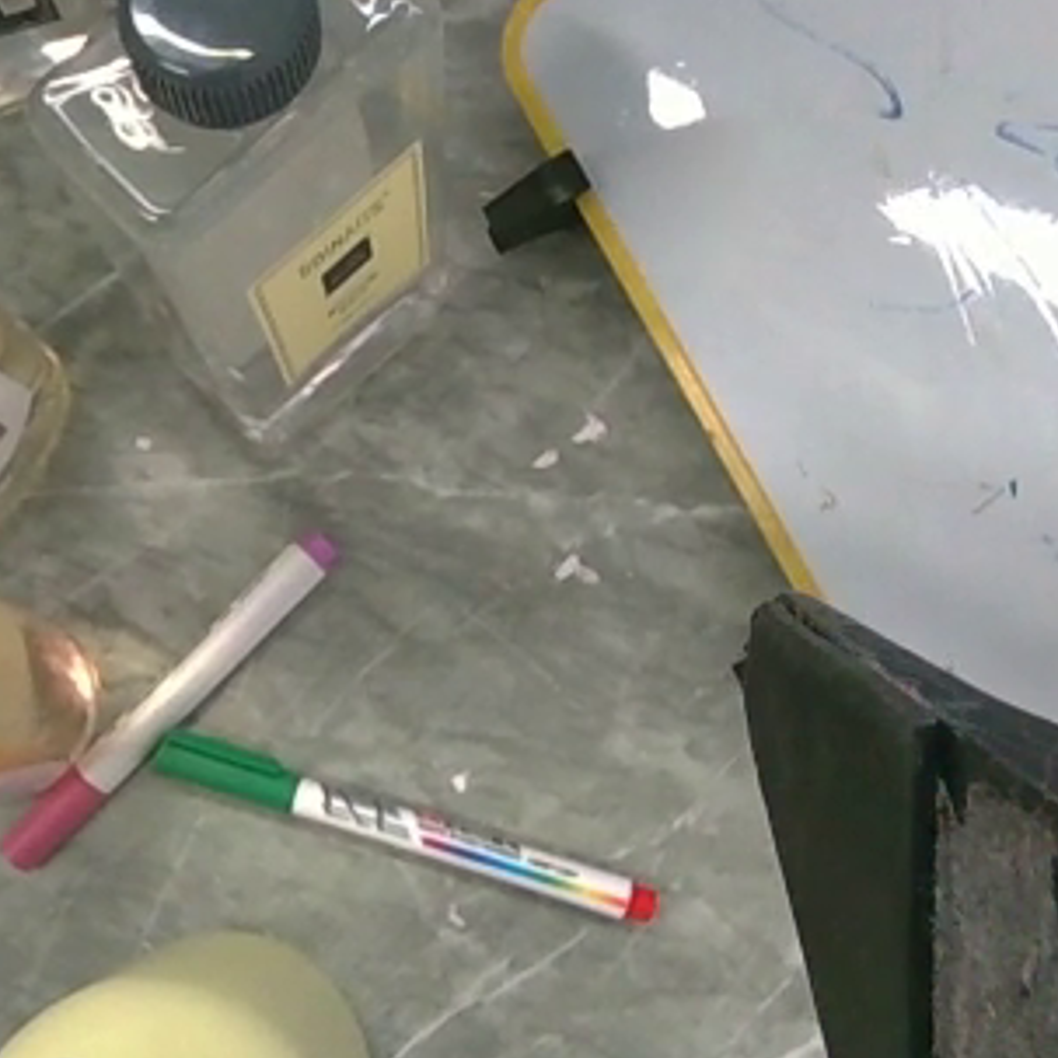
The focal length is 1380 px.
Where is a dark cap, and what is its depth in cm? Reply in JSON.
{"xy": [214, 5], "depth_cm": 24.0}
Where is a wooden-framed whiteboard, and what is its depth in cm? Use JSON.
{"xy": [1014, 99], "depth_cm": 33.1}
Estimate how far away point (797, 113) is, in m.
0.358
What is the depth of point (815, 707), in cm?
12.9
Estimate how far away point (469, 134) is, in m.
0.427
